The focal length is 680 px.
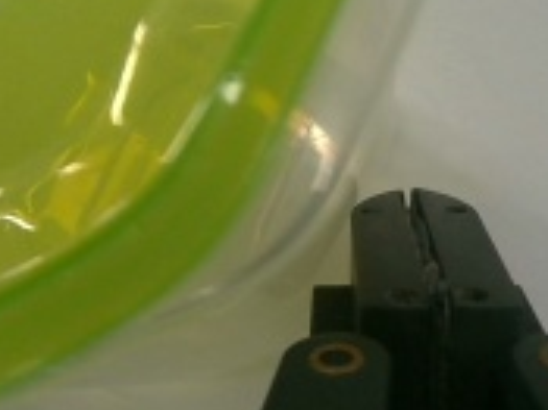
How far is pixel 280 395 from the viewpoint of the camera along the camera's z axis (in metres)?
0.064

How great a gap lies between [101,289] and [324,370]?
5.3 centimetres

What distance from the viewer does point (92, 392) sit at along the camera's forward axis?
0.337 feet

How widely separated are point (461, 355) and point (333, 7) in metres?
0.078

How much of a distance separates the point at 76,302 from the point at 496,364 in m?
0.067

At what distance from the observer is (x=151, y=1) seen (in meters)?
0.148

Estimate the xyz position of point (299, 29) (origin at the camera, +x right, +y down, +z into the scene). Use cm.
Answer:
(0.5, -3.3, 12.8)

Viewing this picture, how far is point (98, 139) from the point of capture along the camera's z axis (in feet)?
0.430

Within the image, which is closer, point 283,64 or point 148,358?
point 148,358

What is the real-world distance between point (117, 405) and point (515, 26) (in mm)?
96

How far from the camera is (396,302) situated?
2.94 inches

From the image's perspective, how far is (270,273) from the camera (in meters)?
0.103

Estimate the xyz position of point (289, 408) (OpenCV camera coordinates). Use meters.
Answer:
(0.002, 0.019, 0.062)

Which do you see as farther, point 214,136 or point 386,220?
point 214,136

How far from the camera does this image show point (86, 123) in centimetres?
13.5

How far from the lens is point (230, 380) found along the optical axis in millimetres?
98

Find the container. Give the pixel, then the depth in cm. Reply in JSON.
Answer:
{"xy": [1, 129], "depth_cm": 14.3}

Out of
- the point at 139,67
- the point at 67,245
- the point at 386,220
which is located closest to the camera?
the point at 386,220
